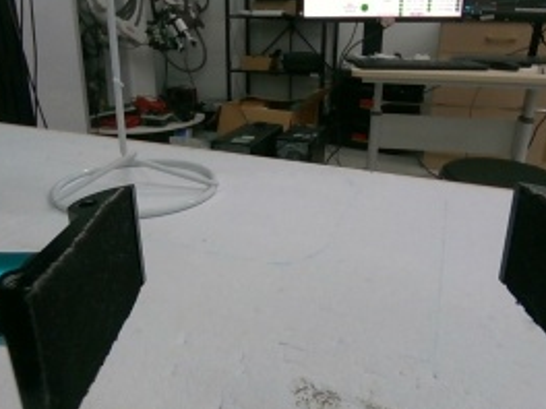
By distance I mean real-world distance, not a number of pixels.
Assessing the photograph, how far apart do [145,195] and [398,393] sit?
0.856 feet

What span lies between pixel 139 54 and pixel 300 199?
9.544 ft

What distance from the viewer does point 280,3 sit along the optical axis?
3.049 m

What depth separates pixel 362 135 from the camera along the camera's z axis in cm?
291.0

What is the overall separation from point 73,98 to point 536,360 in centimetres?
232.3

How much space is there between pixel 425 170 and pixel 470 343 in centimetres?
249.5

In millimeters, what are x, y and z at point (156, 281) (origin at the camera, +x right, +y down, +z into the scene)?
(-64, 42, 248)

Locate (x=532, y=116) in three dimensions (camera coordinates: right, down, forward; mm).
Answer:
(996, -338, 1703)

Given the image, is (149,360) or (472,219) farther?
(472,219)

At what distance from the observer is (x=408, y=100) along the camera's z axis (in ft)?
8.592

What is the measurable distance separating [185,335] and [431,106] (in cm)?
253.3

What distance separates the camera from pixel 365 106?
2818mm

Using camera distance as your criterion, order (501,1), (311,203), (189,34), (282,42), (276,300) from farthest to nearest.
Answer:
(282,42), (189,34), (501,1), (311,203), (276,300)

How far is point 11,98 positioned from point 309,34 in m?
2.472

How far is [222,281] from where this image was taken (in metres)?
0.249

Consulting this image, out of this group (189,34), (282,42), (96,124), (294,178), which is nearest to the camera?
(294,178)

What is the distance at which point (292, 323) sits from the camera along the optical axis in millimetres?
216

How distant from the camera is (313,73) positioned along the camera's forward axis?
2995mm

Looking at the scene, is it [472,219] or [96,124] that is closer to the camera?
[472,219]

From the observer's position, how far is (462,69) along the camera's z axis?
144.2 centimetres

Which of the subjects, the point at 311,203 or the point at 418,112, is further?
the point at 418,112

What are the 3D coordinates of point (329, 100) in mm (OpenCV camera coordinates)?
(371, -680, 2908)

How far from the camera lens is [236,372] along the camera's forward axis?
0.185 metres
